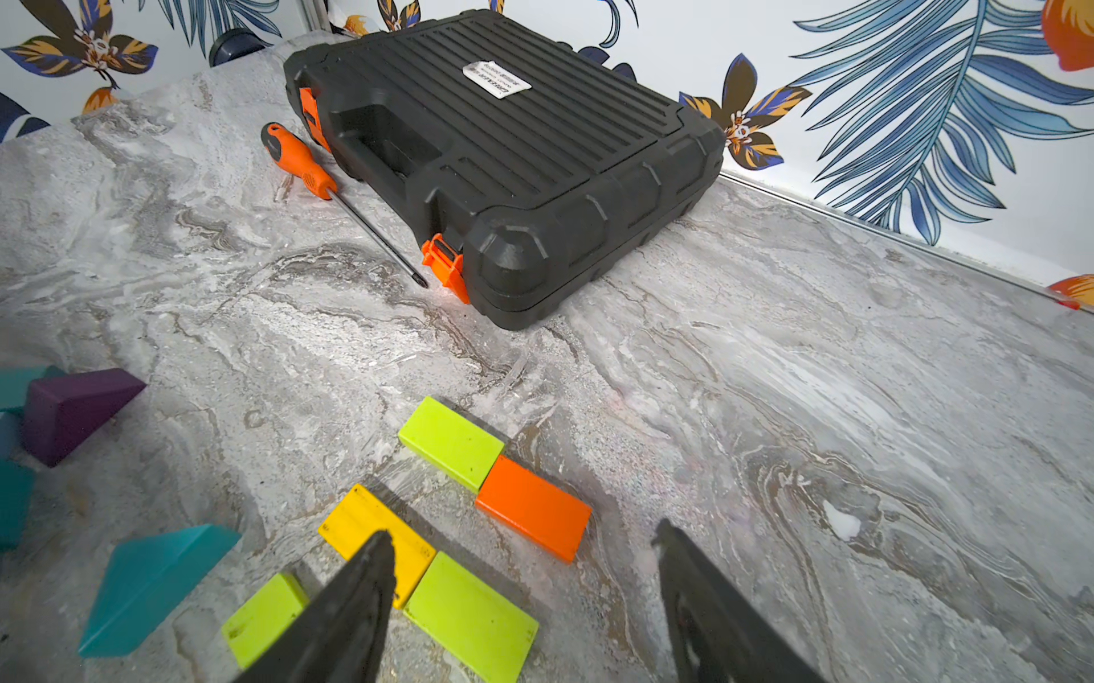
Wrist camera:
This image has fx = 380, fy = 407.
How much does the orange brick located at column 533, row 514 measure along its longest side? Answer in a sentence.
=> In the real world, the longest dimension of the orange brick located at column 533, row 514 is about 6.1 cm.
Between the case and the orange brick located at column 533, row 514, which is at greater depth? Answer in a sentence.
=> Comparing how far the case and the orange brick located at column 533, row 514 are from the camera, the farther is the case.
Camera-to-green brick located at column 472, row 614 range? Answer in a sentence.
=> The depth of the green brick located at column 472, row 614 is 18.6 cm.
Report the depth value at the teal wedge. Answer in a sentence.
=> The camera is separated from the teal wedge by 17.7 cm.
